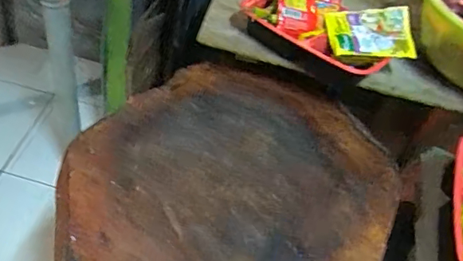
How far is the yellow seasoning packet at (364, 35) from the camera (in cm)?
68.6
